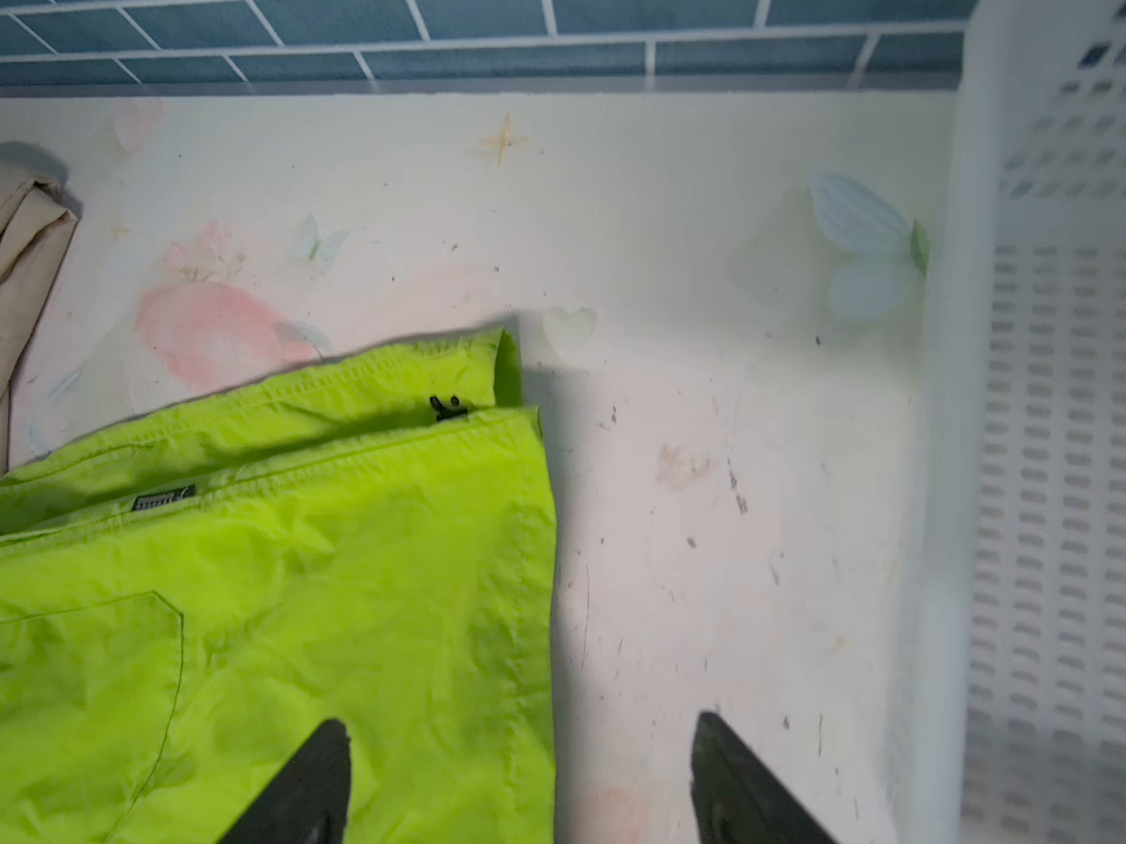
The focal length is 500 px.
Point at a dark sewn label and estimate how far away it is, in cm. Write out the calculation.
Pixel: (147, 502)
Endpoints: (133, 505), (195, 491)
Span in the image = sqrt((195 - 133)^2 + (505 - 491)^2) = 64 px
Real span ≈ 4.2 cm
Depth = focal length * real span / span in the image = 500 * 4.2 / 64 = 32.8 cm
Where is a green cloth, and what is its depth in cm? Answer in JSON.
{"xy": [93, 662], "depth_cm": 32.1}
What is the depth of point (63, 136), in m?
0.443
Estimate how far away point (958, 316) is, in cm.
16.2
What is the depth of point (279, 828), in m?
0.068
